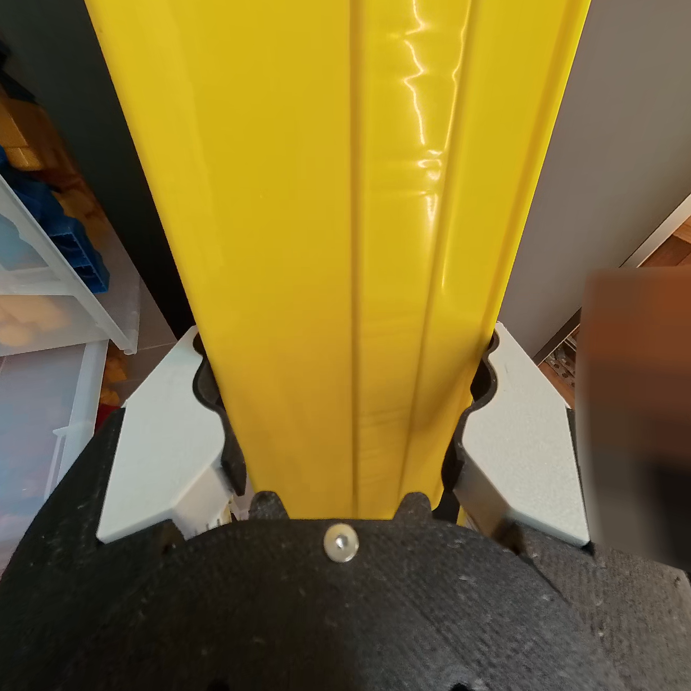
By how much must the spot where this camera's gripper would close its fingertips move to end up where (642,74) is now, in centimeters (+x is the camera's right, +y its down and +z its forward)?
(33.5, -29.1, 17.4)

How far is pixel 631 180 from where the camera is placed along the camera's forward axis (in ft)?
1.314

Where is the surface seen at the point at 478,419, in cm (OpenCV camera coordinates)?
(3.6, 2.0, 7.8)

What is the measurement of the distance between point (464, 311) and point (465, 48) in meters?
0.069

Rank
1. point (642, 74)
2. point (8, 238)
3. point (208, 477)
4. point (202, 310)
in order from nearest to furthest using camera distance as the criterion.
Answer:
point (208, 477) → point (202, 310) → point (8, 238) → point (642, 74)

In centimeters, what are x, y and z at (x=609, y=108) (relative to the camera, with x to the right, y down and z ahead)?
(32.0, -28.7, 35.2)

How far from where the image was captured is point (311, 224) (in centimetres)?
8.1

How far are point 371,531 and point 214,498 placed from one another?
0.123ft

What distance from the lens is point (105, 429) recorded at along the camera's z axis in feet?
0.247

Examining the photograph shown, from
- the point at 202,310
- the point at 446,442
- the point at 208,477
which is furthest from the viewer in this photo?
the point at 446,442

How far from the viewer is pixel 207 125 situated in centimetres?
6.7

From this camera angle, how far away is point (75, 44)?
0.139 metres

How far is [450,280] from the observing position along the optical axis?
3.82 inches

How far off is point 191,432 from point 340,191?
0.246 ft

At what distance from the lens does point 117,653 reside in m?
0.039

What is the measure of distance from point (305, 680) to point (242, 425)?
85mm

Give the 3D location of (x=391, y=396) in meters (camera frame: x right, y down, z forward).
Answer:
(0.019, 0.021, 0.118)

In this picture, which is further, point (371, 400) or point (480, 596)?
point (371, 400)

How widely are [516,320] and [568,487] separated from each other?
2.160ft

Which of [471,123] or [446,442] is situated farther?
[446,442]

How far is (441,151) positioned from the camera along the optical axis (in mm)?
77

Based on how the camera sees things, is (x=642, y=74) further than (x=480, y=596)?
Yes

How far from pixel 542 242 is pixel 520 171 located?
50.7cm

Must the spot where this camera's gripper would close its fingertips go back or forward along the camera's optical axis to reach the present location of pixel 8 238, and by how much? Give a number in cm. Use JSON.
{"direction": "forward", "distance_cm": 5.8}

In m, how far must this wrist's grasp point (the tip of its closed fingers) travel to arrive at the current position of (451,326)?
0.061

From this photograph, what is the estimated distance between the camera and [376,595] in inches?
1.74

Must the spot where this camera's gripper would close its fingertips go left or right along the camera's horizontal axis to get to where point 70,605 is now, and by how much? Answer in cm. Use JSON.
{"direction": "left", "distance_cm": 4.4}
